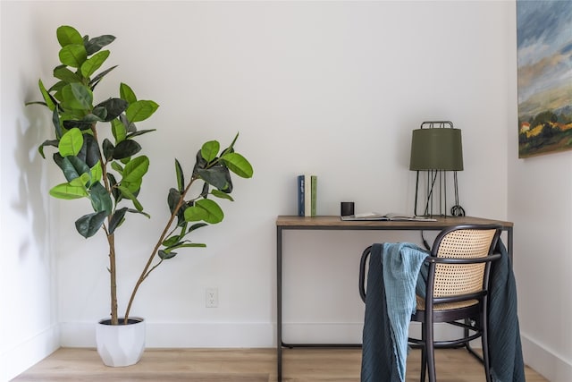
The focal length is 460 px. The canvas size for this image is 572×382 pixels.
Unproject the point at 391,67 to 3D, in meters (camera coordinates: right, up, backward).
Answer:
(0.61, 0.71, -2.68)

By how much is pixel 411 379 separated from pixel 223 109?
173 cm

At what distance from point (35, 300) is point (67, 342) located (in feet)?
1.22

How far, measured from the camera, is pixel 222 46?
2.68 m

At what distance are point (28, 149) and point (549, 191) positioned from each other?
2602 millimetres

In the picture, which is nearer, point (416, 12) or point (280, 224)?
point (280, 224)

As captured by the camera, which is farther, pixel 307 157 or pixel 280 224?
pixel 307 157

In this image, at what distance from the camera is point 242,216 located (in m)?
2.68

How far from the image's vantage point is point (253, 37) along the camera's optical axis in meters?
2.68

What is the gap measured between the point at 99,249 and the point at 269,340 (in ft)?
3.64

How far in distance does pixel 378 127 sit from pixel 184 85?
1143 mm

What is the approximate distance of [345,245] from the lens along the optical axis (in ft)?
8.82

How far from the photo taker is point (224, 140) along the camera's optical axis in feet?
8.78

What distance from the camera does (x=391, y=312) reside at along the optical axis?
68.1 inches

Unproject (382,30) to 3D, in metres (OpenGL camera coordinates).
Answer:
(0.55, 0.92, -2.68)

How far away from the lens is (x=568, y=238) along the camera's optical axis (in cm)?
207

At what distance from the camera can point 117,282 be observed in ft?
8.75

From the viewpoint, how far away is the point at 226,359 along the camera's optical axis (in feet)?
8.15

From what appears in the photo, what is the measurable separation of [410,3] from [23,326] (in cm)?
272

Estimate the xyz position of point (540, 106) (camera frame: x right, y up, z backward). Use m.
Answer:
(1.24, 0.41, -2.26)

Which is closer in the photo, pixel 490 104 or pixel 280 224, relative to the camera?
pixel 280 224
